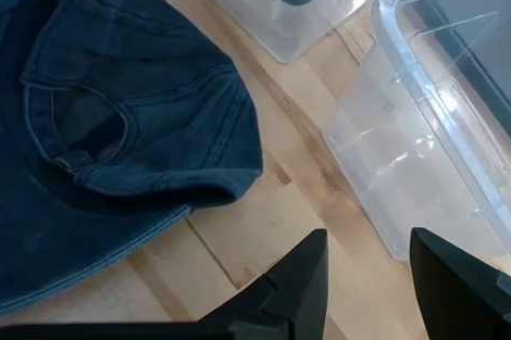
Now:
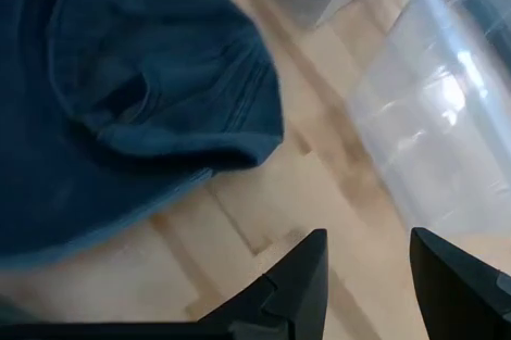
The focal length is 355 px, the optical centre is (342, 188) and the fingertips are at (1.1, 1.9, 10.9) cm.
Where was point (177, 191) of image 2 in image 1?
[156, 229]
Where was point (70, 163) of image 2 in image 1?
[44, 205]
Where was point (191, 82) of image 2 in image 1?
[169, 119]
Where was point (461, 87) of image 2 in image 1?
[429, 117]
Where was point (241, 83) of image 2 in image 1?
[219, 119]
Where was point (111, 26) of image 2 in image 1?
[87, 69]
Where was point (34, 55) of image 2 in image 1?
[9, 99]
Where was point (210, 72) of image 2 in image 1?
[187, 109]
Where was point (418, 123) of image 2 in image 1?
[394, 149]
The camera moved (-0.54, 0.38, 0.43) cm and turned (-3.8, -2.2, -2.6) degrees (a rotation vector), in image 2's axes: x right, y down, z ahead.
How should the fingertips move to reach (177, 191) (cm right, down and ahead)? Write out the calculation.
Same point in image 1: (156, 229)
Lens distortion: small
Corrected for the turn = (156, 229) rotated by (3.8, 2.2, 2.6) degrees = (173, 197)
Shift in y = 197 − 191 = 6 px, too small to triangulate
Depth by eye ≈ 20.1 cm
Right of the camera = (x − centre x) × depth ÷ focal length = (177 − 342) × 20.1 ÷ 355 = -9.3 cm
Down from the camera = (y − centre y) × depth ÷ focal length = (191 − 188) × 20.1 ÷ 355 = 0.2 cm
From the fingertips = (right, down, depth) − fingertips = (-9.3, 0.2, 20.1) − (1.1, 1.9, 10.9) = (-10.4, -1.7, 9.2) cm
Is that point where the fingertips would close? no
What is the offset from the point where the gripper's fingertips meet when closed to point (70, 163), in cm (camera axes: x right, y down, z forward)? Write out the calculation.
Same point in image 1: (44, 205)
Lens distortion: small
Corrected for the turn = (44, 205) rotated by (3.8, 2.2, 2.6) degrees = (67, 168)
Shift in y = 168 − 163 = 5 px, too small to triangulate
Depth by eye ≈ 21.4 cm
Right of the camera ≈ -16.7 cm
Down from the camera ≈ -1.5 cm
From the fingertips = (right, down, depth) − fingertips = (-16.7, -1.5, 21.4) − (1.1, 1.9, 10.9) = (-17.8, -3.4, 10.5) cm
Is that point where the fingertips would close? no
